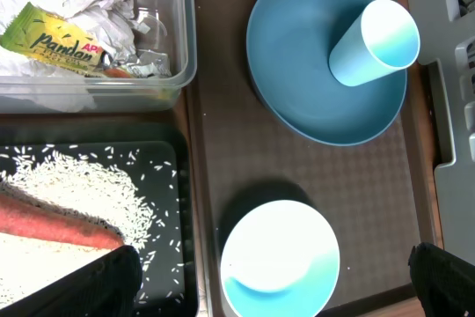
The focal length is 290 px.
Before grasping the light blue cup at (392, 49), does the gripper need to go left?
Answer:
No
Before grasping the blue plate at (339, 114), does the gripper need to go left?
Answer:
No
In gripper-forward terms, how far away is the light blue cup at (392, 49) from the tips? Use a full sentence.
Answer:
Measured along the approach axis, the fingertips are short of the light blue cup at (392, 49) by 10.9 inches.
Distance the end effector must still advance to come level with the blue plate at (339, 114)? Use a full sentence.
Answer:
The fingertips would come level with the blue plate at (339, 114) after a forward move of 10.9 inches.
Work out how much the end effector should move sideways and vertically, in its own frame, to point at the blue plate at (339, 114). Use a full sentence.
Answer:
It's 3.3 inches to the right and 1.4 inches down in the gripper's frame.
